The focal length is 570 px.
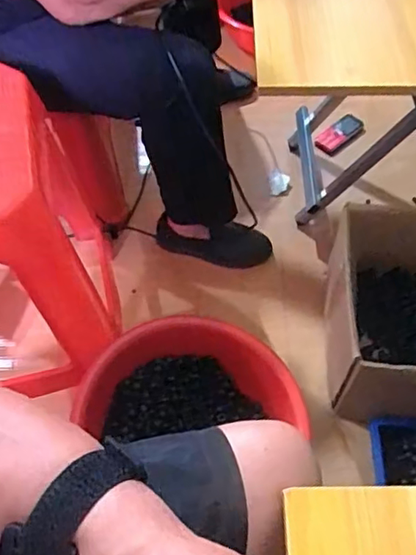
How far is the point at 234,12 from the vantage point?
5.655 ft

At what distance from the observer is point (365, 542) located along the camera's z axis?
40.9cm

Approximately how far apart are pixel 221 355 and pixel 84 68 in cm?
50.9

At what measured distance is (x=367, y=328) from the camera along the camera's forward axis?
106.0 centimetres

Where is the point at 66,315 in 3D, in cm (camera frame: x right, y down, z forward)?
(-19.1, 5.2, 77.4)

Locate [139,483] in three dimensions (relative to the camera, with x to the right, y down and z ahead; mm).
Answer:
(-30, 92, 256)

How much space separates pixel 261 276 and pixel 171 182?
0.263 metres

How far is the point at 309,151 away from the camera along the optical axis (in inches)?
50.79

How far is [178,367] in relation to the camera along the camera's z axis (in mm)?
967

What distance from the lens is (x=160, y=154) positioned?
39.92 inches

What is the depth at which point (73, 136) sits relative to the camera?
1337 mm

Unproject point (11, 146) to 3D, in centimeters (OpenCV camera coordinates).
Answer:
(-23.9, -15.9, 70.0)

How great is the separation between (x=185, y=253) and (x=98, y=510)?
972 millimetres

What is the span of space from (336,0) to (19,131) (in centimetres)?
49.0

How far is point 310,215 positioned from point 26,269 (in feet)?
2.195

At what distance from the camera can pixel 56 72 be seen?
0.892 metres

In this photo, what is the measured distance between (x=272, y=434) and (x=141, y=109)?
24.88 inches

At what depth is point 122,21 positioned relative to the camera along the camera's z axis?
0.863 metres
